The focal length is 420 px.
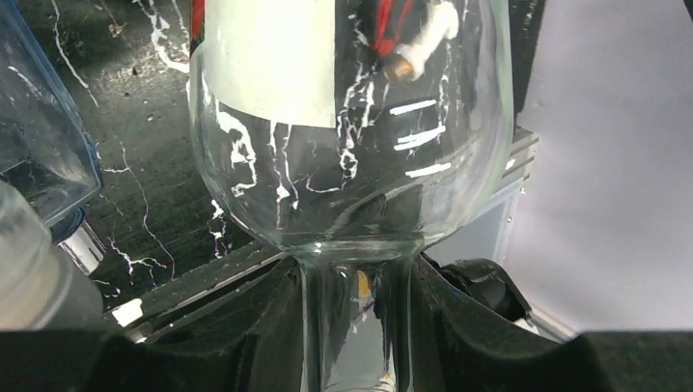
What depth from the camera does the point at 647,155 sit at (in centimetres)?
45.0

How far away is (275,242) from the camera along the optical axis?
11.5 cm

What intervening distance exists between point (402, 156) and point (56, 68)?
18.6 centimetres

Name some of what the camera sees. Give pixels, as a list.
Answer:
- clear wine bottle (346, 119)

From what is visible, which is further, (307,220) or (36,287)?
(307,220)

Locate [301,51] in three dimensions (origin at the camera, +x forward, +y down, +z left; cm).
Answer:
(10.3, -3.5, 1.1)

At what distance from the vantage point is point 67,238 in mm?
174

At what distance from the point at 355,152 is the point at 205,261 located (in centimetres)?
23.1

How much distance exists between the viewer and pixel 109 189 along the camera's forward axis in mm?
241

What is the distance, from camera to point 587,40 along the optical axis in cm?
45.2

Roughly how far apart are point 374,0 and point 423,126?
1.27 inches

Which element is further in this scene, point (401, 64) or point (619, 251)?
point (619, 251)

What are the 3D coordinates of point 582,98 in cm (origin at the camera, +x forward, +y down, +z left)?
(48.2, -11.6, -27.8)

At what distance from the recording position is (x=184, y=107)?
24.8 centimetres

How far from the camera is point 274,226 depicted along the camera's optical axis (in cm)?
11.2

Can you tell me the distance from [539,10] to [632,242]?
303 millimetres

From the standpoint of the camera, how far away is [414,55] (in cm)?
10.3

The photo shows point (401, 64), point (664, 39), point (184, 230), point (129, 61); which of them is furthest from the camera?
point (664, 39)
